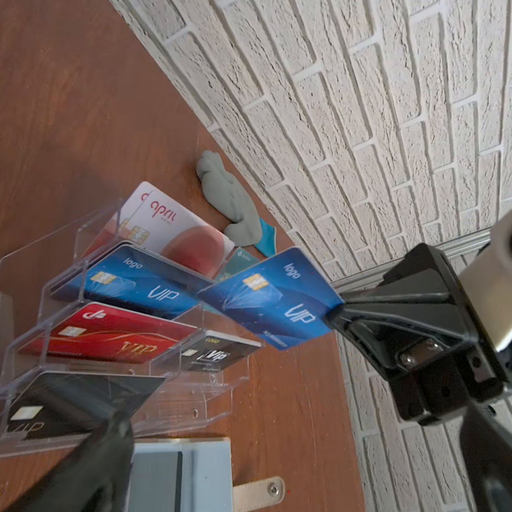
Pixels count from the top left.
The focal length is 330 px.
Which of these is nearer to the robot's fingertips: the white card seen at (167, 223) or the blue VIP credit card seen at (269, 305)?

The blue VIP credit card

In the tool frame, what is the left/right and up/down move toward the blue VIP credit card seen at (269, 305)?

1.3 cm to the left and 2.0 cm down

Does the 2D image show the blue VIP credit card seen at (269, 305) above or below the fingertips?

Above

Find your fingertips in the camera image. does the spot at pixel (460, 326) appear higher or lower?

Higher

